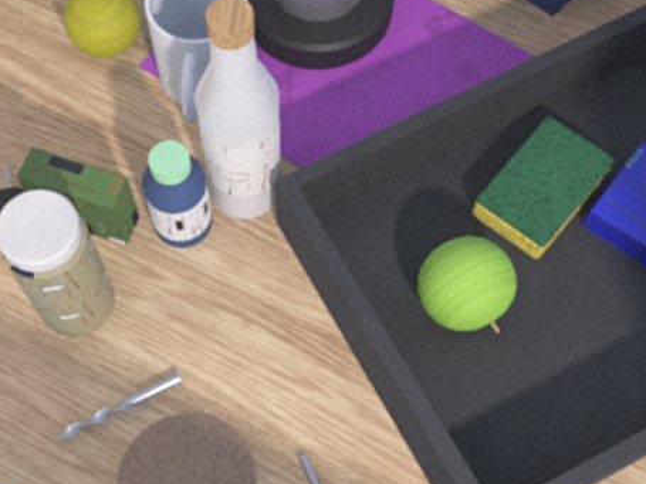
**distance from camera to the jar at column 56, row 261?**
65.9 cm

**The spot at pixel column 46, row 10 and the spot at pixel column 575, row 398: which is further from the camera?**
the spot at pixel column 46, row 10

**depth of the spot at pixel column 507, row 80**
80.5 cm

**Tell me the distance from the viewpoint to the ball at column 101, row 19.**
83.9 cm

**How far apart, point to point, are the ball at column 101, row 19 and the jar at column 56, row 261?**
27.0 cm

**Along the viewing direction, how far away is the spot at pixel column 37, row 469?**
73.8 cm

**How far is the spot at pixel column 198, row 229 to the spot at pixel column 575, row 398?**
32.0 cm

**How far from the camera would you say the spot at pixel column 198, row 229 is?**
79.8 cm

